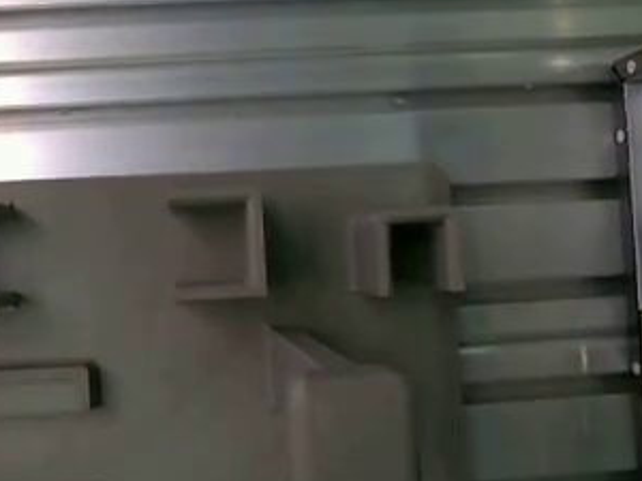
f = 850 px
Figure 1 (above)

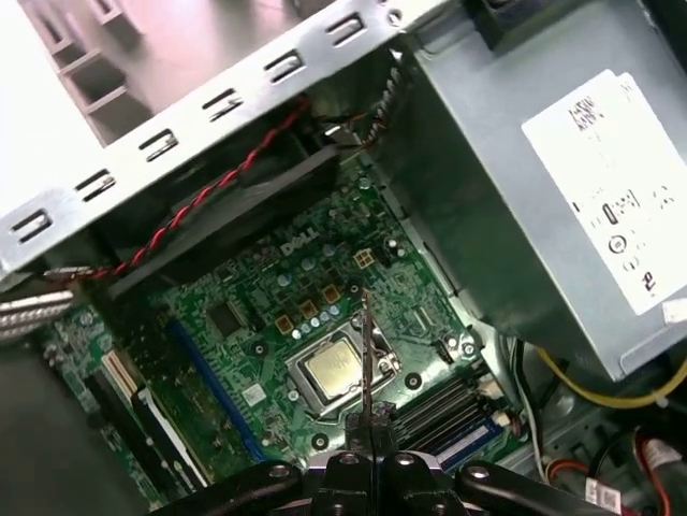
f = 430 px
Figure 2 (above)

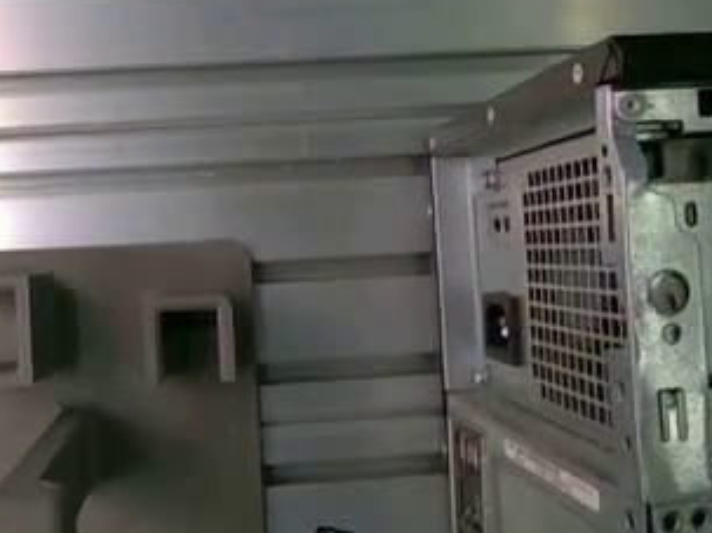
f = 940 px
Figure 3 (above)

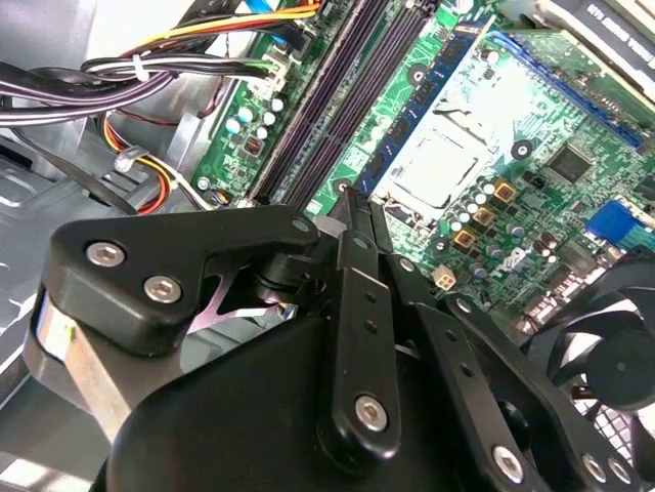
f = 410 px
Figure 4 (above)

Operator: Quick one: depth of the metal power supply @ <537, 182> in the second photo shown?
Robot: The metal power supply @ <537, 182> in the second photo shown sits about 5.7 inches away.
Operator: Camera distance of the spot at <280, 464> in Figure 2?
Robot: Its depth is about 4.3 inches.
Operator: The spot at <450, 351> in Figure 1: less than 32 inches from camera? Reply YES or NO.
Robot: YES
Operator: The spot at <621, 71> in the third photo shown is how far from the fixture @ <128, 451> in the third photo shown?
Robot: Roughly 9.2 inches.
